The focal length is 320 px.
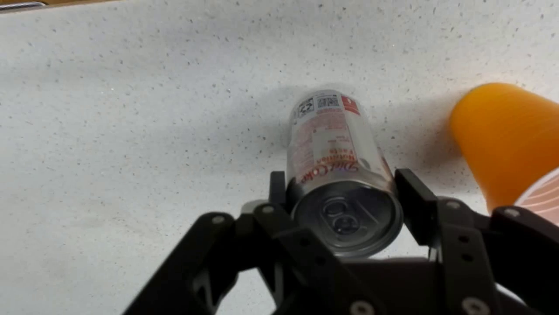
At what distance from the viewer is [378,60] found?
242 millimetres

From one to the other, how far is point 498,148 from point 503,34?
87 millimetres

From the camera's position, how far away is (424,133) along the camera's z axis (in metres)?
0.28

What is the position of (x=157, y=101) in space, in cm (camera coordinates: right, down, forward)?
(-10.6, -4.7, 27.1)

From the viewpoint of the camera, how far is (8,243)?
15.03 inches

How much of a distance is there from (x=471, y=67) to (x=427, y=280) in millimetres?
210

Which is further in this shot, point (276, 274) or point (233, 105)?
point (233, 105)

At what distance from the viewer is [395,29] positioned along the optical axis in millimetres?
229

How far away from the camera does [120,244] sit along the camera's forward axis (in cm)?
37.2

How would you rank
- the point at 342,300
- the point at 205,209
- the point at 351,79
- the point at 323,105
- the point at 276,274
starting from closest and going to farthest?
the point at 342,300 < the point at 276,274 < the point at 323,105 < the point at 351,79 < the point at 205,209

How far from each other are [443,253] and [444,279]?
14mm

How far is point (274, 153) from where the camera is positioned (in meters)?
0.29

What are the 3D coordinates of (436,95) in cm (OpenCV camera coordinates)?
(12.4, -4.9, 25.6)

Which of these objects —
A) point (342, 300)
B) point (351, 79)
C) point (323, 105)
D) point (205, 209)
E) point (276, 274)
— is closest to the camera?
point (342, 300)

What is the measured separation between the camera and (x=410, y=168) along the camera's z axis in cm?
29.7

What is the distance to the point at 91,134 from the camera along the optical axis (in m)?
0.29

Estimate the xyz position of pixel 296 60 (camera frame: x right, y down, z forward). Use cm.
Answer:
(1.1, -7.4, 24.5)

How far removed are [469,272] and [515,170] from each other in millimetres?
135

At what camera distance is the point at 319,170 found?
0.15 meters

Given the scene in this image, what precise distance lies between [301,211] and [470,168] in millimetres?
160

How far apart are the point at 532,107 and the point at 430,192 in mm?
126

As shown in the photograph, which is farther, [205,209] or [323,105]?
[205,209]

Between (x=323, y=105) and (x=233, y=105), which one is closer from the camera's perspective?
(x=323, y=105)
